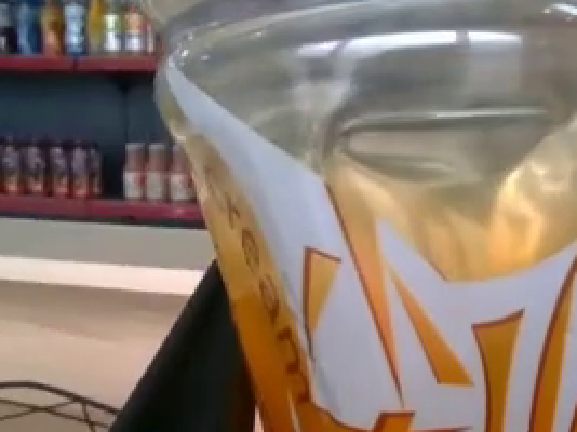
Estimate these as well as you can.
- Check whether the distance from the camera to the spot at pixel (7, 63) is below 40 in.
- Nope
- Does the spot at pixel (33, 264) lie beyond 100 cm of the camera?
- Nope
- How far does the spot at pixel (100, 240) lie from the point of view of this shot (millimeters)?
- Around 617 mm
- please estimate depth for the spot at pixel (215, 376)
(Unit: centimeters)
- Around 9.1 cm
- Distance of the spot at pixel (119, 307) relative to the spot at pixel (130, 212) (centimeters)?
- Around 147.4 cm
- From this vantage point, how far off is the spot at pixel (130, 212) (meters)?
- Around 2.090 m
